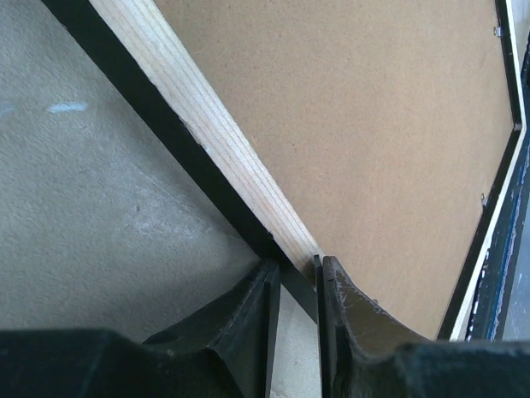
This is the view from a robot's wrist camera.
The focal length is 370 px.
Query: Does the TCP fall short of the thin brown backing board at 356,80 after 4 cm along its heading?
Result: Yep.
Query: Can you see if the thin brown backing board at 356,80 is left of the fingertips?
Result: Nope.
